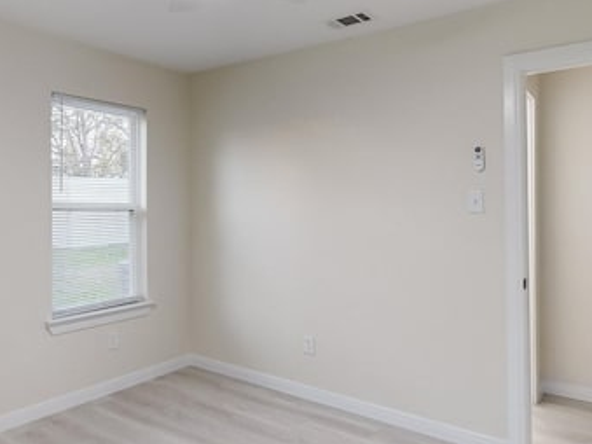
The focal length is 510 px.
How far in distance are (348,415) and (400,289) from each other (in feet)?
2.94

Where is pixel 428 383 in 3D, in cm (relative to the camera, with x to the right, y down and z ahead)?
(78, 94, 297)

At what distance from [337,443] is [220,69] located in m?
2.80

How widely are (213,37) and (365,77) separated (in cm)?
102

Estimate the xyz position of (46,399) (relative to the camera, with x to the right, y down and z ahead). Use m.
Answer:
(-1.57, 1.11, 3.34)

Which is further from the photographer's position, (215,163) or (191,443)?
(215,163)

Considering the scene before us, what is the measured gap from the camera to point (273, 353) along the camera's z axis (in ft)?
12.3

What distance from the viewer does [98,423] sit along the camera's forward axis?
10.5 ft

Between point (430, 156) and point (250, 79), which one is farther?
point (250, 79)

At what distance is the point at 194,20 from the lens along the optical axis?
2977 mm

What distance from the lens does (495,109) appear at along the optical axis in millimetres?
2649

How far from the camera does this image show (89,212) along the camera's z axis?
11.9 feet

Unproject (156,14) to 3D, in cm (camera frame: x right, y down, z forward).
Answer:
(-79, -119, 291)

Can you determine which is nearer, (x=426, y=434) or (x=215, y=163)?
(x=426, y=434)

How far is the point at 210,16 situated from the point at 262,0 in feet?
1.28

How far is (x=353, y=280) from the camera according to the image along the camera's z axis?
3296 mm

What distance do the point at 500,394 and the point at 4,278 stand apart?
2912mm

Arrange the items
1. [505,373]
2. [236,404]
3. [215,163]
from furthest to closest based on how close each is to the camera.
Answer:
[215,163], [236,404], [505,373]

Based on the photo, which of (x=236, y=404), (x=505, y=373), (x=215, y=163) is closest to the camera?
(x=505, y=373)

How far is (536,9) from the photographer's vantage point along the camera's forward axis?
252cm

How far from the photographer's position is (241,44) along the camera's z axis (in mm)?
3420

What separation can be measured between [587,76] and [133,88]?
10.5 feet

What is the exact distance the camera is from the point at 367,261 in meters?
3.22
